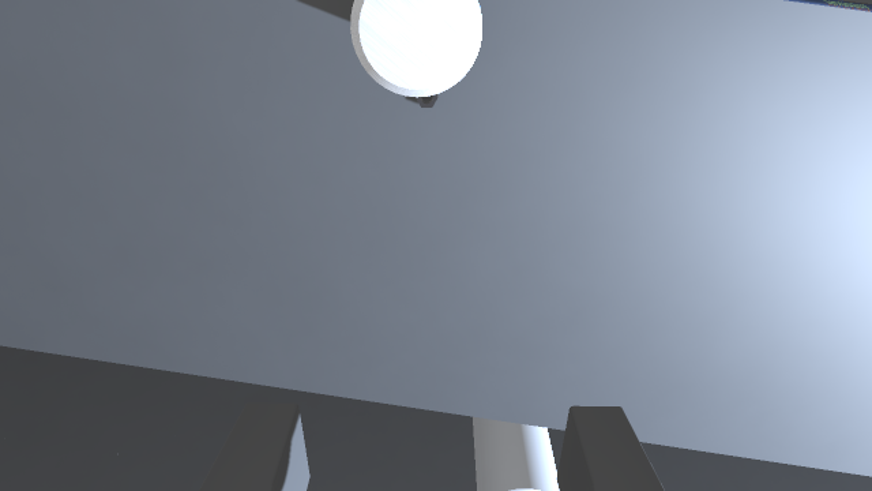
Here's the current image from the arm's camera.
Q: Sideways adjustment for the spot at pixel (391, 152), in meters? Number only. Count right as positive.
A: -0.032
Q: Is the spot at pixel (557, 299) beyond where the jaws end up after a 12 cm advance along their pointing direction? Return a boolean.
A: True
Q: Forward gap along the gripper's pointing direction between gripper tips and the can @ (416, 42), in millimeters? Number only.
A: 152
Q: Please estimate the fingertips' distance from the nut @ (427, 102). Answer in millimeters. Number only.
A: 283
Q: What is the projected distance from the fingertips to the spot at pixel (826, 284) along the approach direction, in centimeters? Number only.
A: 28.6
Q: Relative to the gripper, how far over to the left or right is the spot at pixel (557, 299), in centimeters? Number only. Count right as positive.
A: +10.0
